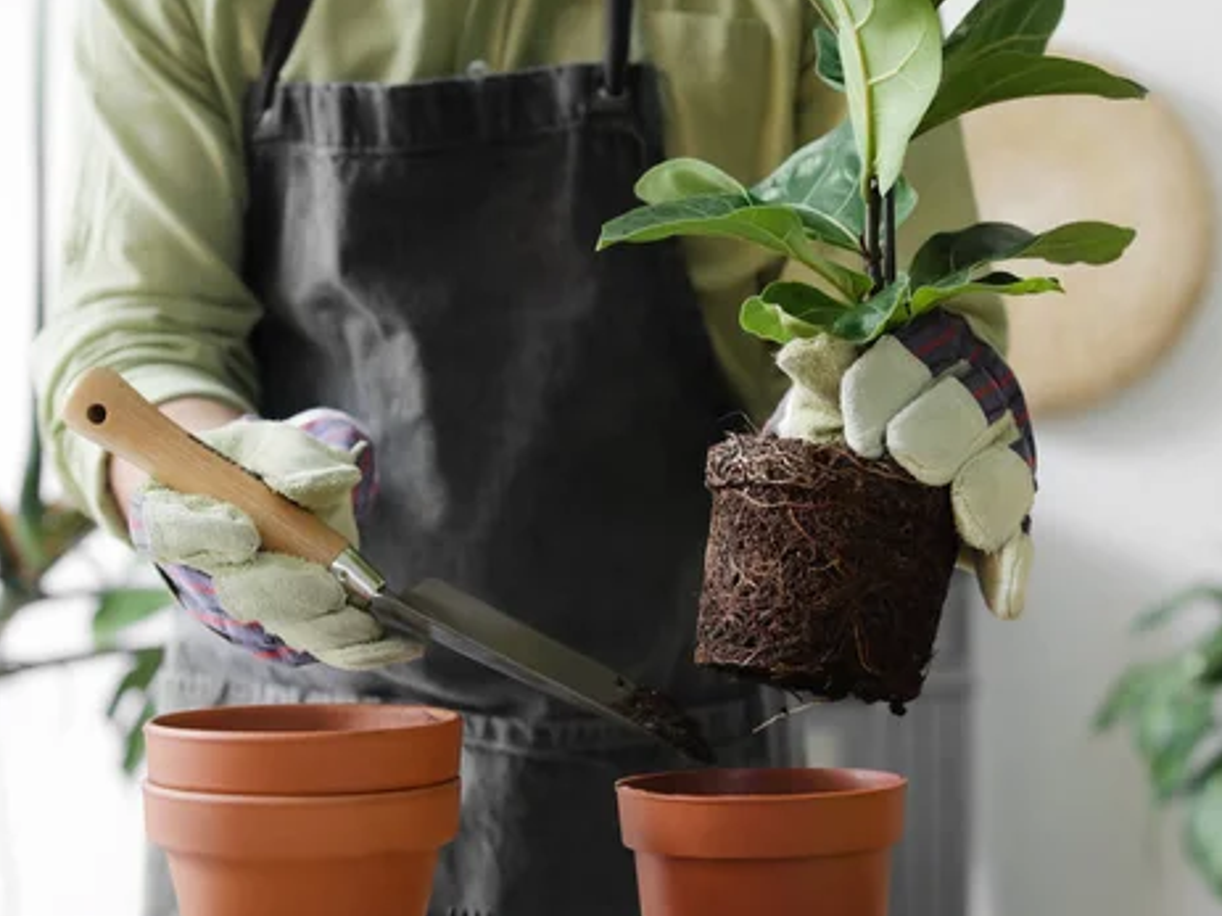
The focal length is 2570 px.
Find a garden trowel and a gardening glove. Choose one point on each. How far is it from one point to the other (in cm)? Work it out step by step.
Garden trowel: at (365, 587), depth: about 117.0 cm
Gardening glove: at (932, 431), depth: about 106.5 cm
Offset across the image: about 25.5 cm
Depth offset = 117.0 - 106.5 = 10.5 cm
Total distance = sqrt(offset across the image^2 + depth offset^2) = sqrt(25.5^2 + 10.5^2) = 27.6 cm
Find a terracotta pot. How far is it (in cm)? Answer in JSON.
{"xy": [304, 748], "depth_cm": 102.5}
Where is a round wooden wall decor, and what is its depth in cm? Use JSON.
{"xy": [1104, 188], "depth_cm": 258.8}
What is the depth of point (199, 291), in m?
1.416
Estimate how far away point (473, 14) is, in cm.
142.6
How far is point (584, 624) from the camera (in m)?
1.424
